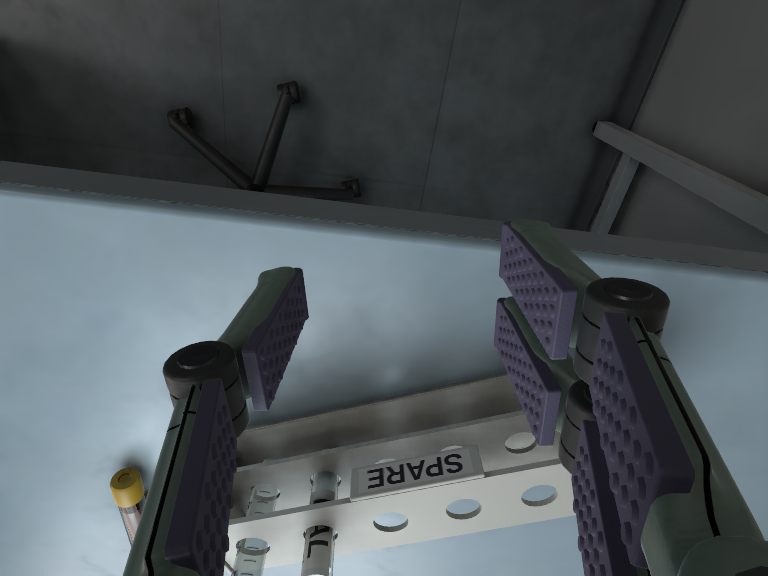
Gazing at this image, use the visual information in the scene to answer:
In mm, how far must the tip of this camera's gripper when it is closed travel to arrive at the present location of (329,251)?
94

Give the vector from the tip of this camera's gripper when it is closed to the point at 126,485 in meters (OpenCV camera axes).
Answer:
(-0.172, 0.120, 0.156)

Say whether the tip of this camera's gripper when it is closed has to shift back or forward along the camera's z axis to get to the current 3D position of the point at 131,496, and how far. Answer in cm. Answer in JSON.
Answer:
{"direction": "forward", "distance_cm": 16.0}

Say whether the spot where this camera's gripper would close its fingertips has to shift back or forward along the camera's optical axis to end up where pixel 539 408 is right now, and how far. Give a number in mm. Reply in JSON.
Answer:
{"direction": "back", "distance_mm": 23}

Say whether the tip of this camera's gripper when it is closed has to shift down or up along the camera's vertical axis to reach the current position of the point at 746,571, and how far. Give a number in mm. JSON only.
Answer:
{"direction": "down", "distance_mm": 17}

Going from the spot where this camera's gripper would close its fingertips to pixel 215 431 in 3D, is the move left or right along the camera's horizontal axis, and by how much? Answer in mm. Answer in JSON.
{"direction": "left", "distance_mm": 35}

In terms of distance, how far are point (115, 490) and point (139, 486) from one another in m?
0.014

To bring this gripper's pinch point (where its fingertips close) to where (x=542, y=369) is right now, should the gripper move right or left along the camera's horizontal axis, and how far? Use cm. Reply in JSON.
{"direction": "right", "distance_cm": 3.4}

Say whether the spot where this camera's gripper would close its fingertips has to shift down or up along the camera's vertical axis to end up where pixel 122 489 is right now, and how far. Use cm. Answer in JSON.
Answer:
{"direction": "down", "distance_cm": 12.2}

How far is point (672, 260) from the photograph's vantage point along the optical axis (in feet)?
0.748

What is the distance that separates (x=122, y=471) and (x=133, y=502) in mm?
22

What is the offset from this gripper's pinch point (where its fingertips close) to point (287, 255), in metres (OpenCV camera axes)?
(-0.052, -0.023, 0.086)

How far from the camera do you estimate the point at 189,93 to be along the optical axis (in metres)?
1.009

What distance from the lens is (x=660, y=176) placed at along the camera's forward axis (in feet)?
2.928

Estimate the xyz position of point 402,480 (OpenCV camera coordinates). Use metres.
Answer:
(0.010, 0.099, 0.227)

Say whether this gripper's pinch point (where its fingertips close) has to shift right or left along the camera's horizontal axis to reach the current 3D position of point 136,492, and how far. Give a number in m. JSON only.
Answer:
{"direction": "left", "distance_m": 0.169}

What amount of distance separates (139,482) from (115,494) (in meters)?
0.014

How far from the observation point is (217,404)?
0.275ft

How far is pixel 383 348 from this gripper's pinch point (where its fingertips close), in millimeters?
122

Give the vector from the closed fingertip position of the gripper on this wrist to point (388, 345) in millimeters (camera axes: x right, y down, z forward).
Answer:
(-3, 25, 118)
